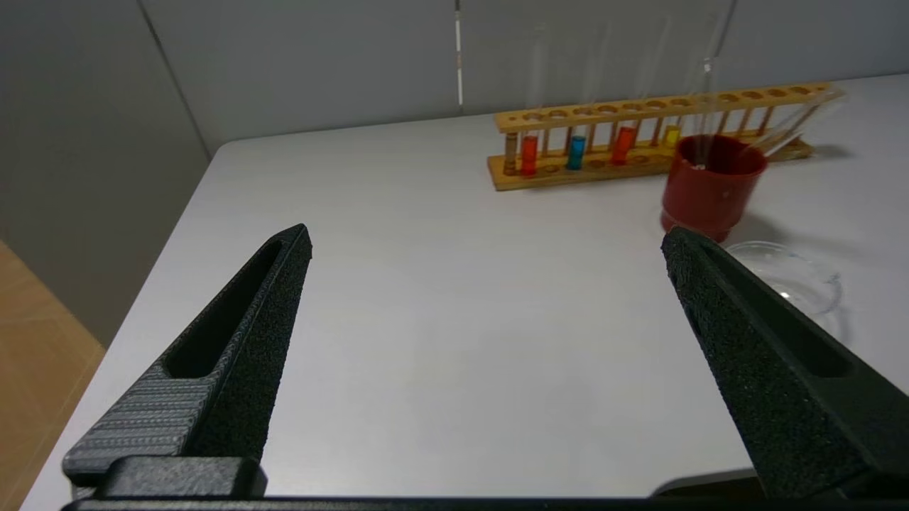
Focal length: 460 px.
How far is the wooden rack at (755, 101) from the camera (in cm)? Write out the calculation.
Actual size ≈ 8.9 cm
Opposite edges: (590, 105), (598, 179)
Size in the image = √((598 - 590)² + (179 - 105)²) = 74 px
Depth = focal length · actual size / size in the image = 460 · 8.9 / 74 = 55.3 cm
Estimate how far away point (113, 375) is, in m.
0.391
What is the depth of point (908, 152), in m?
0.552
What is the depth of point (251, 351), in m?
0.088
